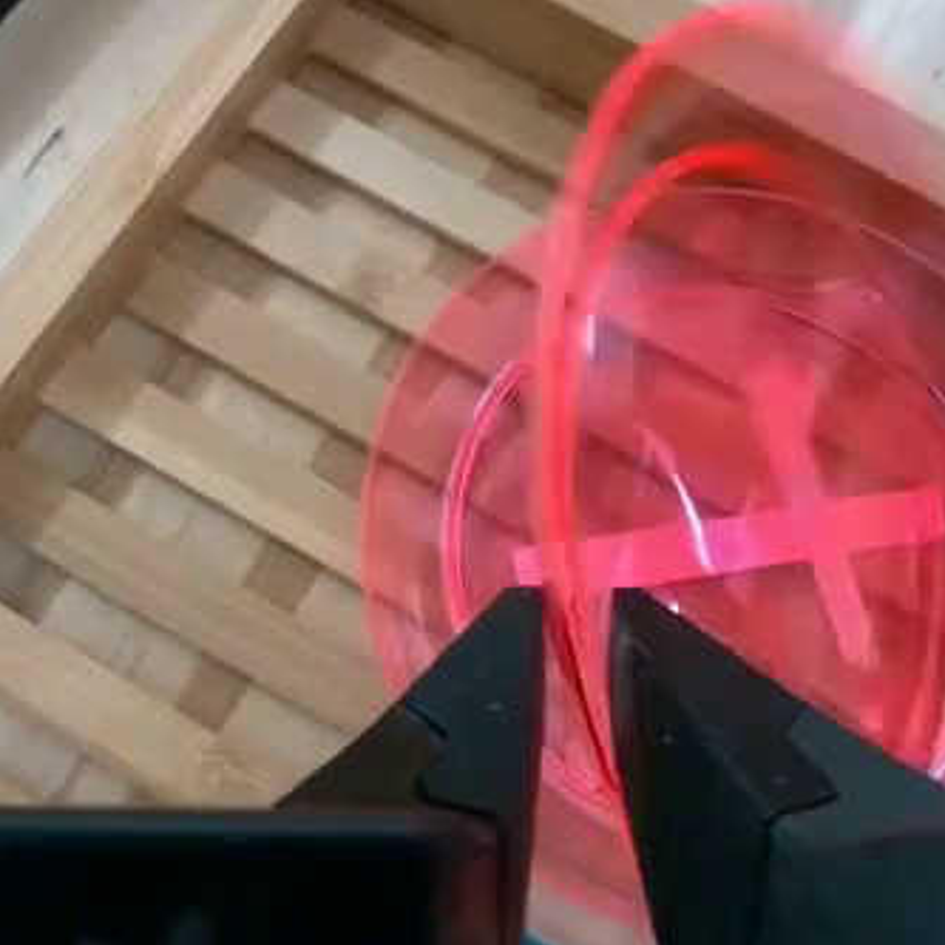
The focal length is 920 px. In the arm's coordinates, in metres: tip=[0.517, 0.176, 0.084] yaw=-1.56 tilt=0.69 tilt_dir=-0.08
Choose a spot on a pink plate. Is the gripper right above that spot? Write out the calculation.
Pink plate: pixel (810, 520)
Spot straight below the gripper: (528, 695)
Offset right in the picture: about 0.058 m
Offset up in the picture: about 0.035 m
Picture right, in the arm's axes = (cos(yaw), sin(yaw)) = (cos(-1.56), sin(-1.56)) = (0.011, -1.000)
Picture up, in the arm's axes = (-sin(yaw), cos(yaw)) = (1.000, 0.011)
Move = offset right * picture right + offset up * picture up = 0.058 * (0.011, -1.000) + 0.035 * (1.000, 0.011) = (0.036, -0.058) m
New position = tip + move = (0.517, 0.176) + (0.036, -0.058) = (0.553, 0.118) m
Distance to move = sqrt(0.036^2 + (-0.058)^2) = 0.068 m
Lined up (within 0.02 m)? 0.068 >= 0.02, so no
